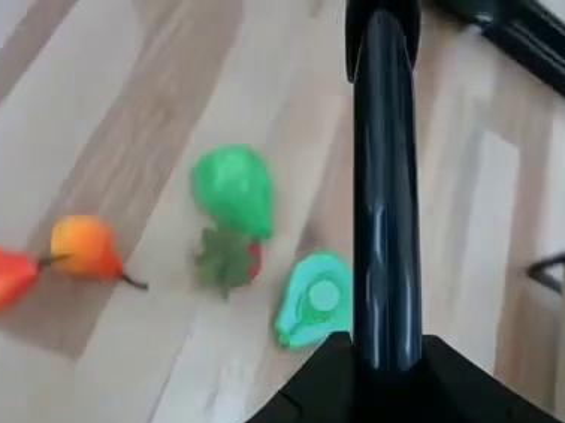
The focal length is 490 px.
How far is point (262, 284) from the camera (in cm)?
29.8
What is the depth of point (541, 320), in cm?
40.7
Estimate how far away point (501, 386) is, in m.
0.079
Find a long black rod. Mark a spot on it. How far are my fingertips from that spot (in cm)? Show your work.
Where the fingertips would meet: pixel (386, 356), depth ≈ 10.9 cm
Long black rod: pixel (381, 195), depth ≈ 10.0 cm
Forward = object depth - fingertip depth = 10.0 - 10.9 = -0.9 cm
Right of the fingertips ≈ -0.2 cm
Down from the fingertips ≈ -3.5 cm
Total distance = √(forward² + right² + down²) = √((-0.9)² + (-0.2)² + (-3.5)²) = 3.6 cm
